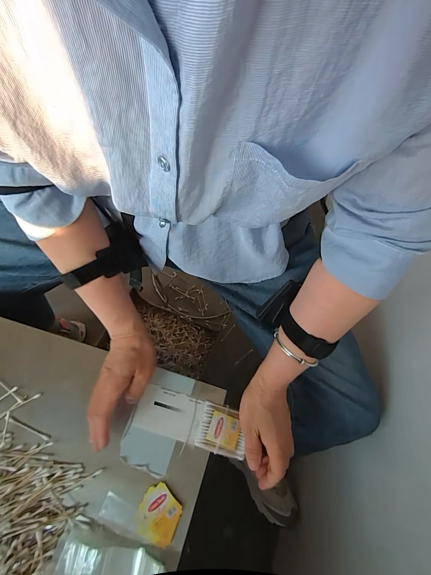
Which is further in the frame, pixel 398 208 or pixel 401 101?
pixel 398 208

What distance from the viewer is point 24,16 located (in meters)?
0.15

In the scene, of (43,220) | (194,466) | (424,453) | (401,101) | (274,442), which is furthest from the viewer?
(424,453)

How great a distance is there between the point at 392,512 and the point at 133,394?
2.391ft

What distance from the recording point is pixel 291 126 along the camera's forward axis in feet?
0.60

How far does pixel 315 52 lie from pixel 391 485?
0.89 m

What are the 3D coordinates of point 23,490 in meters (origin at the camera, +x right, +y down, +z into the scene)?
(-0.252, 0.265, 0.372)

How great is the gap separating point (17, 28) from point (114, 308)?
266 mm

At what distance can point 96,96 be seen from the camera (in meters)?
0.17

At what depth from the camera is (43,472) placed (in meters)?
0.38

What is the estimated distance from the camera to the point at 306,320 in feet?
1.08

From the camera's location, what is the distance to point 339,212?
26.8 centimetres

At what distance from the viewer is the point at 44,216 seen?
0.995 feet

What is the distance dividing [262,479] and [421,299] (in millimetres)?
544

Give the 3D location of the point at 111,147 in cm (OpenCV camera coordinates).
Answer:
(-7.3, -9.8, 19.9)

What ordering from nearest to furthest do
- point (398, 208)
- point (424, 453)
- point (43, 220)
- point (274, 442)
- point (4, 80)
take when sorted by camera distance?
point (4, 80) → point (398, 208) → point (43, 220) → point (274, 442) → point (424, 453)

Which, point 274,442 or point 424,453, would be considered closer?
point 274,442

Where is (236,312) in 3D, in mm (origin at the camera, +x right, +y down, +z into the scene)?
(36, 41, 471)

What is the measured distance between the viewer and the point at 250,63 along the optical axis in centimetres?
14.8

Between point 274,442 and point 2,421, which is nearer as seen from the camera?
point 274,442

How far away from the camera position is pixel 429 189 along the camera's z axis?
0.21 m

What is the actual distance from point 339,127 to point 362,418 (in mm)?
410

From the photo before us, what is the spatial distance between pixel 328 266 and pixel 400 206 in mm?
90
